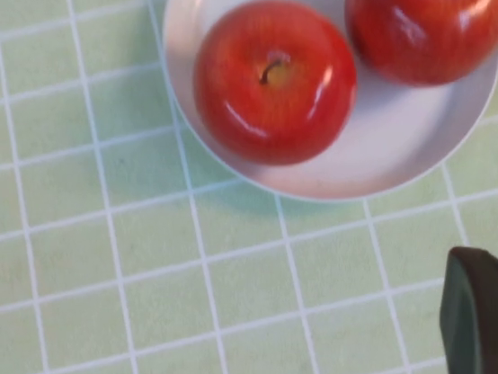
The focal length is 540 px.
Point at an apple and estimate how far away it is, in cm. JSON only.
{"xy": [276, 77], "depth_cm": 24.1}
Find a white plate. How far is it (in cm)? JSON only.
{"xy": [402, 129], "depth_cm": 30.7}
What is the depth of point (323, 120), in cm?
24.8
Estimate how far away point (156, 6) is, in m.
0.33
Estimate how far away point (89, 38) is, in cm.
32.9
